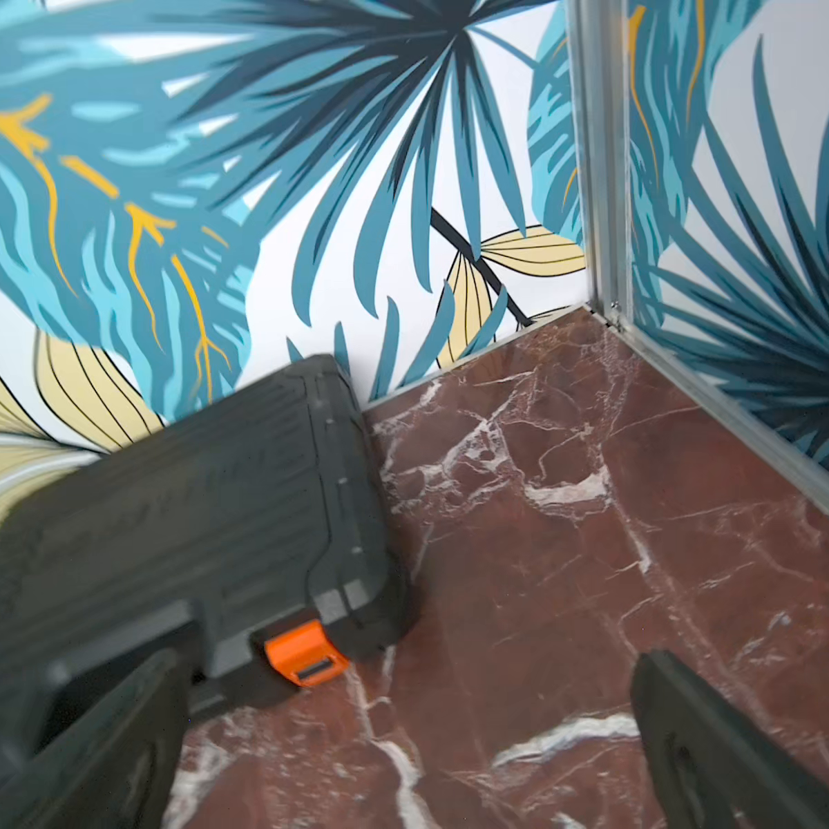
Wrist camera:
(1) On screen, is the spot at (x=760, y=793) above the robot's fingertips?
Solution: No.
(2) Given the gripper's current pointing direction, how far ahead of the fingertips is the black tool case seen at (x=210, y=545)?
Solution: 20 cm or so.
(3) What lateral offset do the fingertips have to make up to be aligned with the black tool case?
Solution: 15 cm left to line up with the black tool case.
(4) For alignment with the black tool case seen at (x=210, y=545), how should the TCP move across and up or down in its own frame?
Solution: To line the gripper up with the black tool case seen at (x=210, y=545) in its own frame, it should move 15 cm left and 15 cm down.
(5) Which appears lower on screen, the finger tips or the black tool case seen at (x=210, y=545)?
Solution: In the image, the finger tips appear lower than the black tool case seen at (x=210, y=545).
